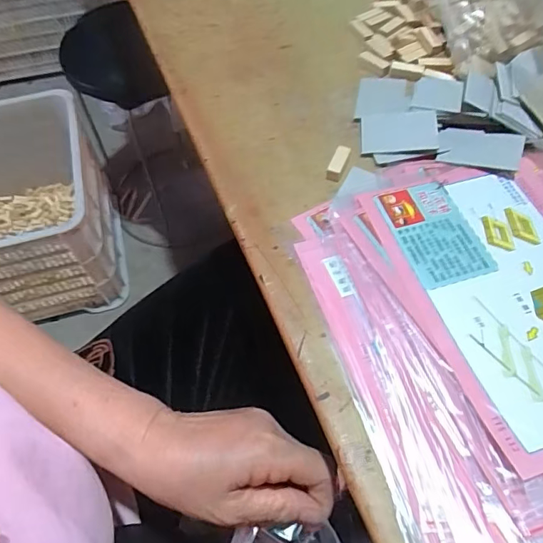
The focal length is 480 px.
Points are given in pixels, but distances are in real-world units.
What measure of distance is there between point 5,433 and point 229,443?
12.1 cm

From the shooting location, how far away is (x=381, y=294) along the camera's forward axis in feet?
1.048

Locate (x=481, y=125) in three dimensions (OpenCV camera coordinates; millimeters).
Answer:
(169, -118, 385)

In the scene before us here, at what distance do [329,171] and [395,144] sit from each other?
0.206ft

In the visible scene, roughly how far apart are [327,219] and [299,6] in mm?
296

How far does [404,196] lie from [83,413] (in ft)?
0.879

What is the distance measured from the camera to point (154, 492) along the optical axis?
0.288 metres

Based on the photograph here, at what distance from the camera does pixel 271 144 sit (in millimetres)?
405

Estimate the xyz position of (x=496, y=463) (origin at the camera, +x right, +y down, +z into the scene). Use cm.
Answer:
(11.8, 10.1, 25.1)

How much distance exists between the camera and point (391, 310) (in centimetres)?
31.2

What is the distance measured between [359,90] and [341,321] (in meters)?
0.236

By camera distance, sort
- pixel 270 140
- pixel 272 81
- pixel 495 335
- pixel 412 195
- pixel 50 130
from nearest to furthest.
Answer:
1. pixel 495 335
2. pixel 412 195
3. pixel 270 140
4. pixel 272 81
5. pixel 50 130

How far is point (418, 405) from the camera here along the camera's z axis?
0.909 ft

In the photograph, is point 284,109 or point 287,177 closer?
point 287,177

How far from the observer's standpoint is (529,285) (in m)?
0.314

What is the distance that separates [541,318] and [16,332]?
344 millimetres

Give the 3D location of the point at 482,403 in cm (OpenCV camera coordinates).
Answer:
(11.9, 7.4, 26.9)

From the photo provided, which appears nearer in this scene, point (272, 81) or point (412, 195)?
point (412, 195)

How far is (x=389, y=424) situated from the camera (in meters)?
0.274

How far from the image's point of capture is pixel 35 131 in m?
1.185

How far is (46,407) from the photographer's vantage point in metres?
0.296

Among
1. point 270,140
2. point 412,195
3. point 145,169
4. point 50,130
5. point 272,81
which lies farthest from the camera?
point 145,169

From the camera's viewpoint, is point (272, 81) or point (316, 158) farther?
point (272, 81)
